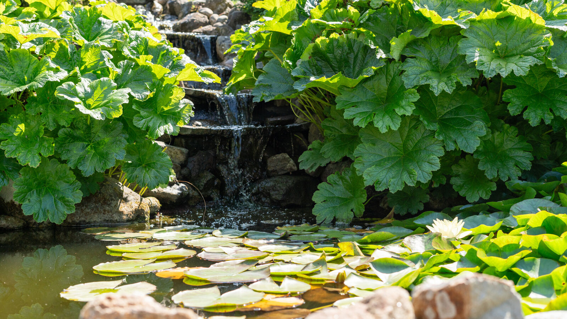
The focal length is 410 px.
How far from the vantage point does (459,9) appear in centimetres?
240

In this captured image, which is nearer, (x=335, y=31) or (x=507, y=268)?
(x=507, y=268)

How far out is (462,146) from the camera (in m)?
2.39

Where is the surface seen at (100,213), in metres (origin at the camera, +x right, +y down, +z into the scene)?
(-1.23, 0.37, 2.76)

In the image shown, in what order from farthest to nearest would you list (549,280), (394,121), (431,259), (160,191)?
(160,191)
(394,121)
(431,259)
(549,280)

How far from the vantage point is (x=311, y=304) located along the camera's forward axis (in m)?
1.31

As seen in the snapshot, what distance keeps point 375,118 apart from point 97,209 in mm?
1916

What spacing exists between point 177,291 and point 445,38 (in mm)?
2030

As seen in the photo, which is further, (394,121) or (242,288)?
(394,121)

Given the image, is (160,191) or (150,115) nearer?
(150,115)

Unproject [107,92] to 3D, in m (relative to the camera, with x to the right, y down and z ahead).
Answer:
(-1.00, -0.38, 2.32)

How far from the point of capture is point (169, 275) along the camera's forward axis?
161 centimetres

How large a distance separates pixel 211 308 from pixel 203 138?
3224 millimetres

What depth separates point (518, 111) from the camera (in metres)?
2.39

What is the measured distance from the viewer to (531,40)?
2.28 m

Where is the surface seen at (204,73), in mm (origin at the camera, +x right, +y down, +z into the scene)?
(-563, -611, 2928)

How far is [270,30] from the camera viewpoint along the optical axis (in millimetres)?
2873

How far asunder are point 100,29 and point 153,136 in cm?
85

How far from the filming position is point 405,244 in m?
1.75

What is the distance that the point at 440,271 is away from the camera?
149cm

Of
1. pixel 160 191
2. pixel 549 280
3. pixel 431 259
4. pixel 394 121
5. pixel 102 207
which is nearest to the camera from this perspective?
pixel 549 280

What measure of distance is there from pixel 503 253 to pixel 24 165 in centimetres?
255

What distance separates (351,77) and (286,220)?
1.12 m
